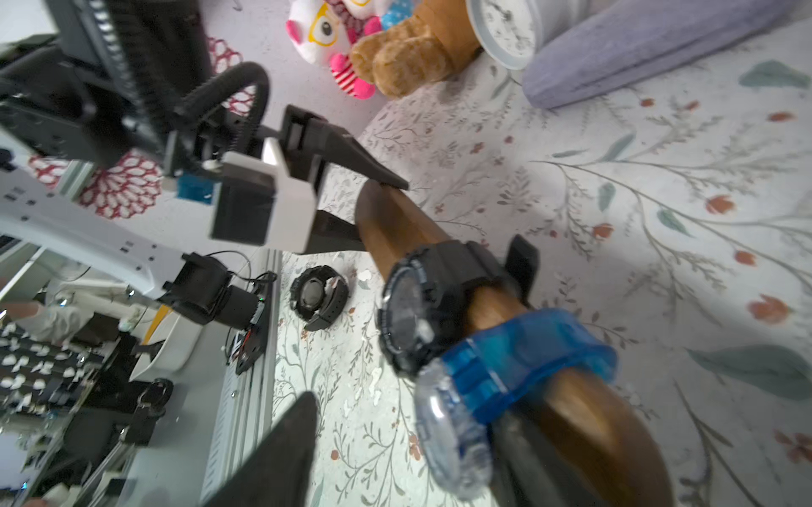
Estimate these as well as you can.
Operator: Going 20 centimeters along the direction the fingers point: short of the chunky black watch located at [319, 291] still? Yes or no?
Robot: Yes
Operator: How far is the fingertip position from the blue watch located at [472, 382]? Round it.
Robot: approx 3 centimeters
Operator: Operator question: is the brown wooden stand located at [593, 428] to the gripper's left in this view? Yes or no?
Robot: No
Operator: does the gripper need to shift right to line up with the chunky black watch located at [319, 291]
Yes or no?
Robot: No
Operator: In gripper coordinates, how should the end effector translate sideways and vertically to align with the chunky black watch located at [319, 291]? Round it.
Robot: Left 11 centimeters and down 13 centimeters
